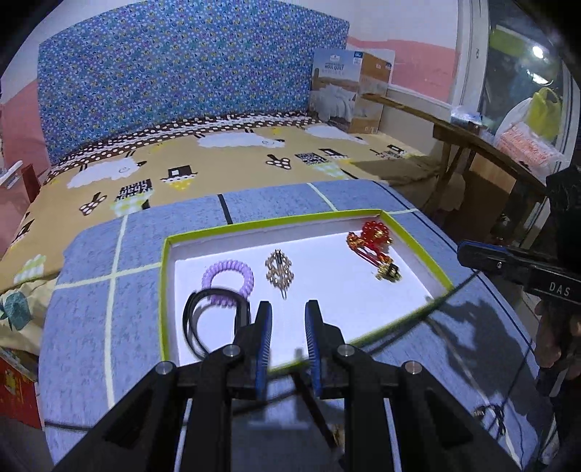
the bed located at [217, 159] compared to the cardboard box located at [348, 91], nearer	bed
the spot at [323, 138] compared to the gold hair clip located at [278, 272], nearer	gold hair clip located at [278, 272]
the spot at [139, 247] compared to the tray located at [166, 290], nearer	tray located at [166, 290]
the spot at [282, 430] compared to the blue-grey cushion located at [109, 290], nearer	spot at [282, 430]
the spot at [290, 326] compared to the spot at [264, 334], nearer	spot at [264, 334]
